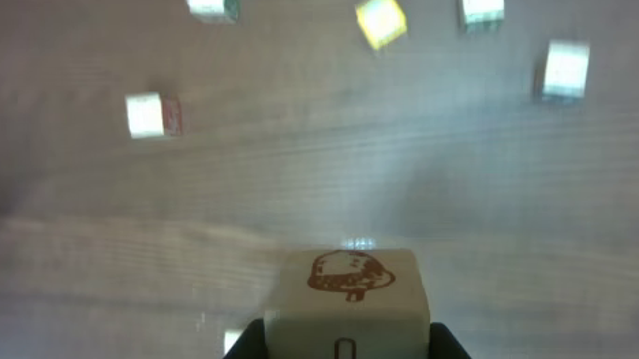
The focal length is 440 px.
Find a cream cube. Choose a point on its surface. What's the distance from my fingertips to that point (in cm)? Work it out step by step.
Where the fingertips would meet: at (362, 345), depth ≈ 9.5 cm
Cream cube: at (347, 318), depth ≈ 8.1 cm
Ahead = object depth − fingertip depth = 8.1 − 9.5 = -1.4 cm
Right of the fingertips ≈ -0.3 cm
Down from the fingertips ≈ -1.0 cm
Straight-line distance = √(ahead² + right² + down²) = √((-1.4)² + (-0.3)² + (-1.0)²) = 1.7 cm
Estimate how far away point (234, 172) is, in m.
0.391
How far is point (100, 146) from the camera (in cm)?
40.9
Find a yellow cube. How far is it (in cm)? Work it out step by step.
Position in the image: (381, 14)
Edges: (364, 29), (398, 7)
Span in the image = √((398 − 364)² + (29 − 7)²) = 40 px
Physical span ≈ 3.1 cm
Depth = focal length × physical span ÷ span in the image = 440 × 3.1 ÷ 40 = 34.1 cm
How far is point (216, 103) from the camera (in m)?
0.392
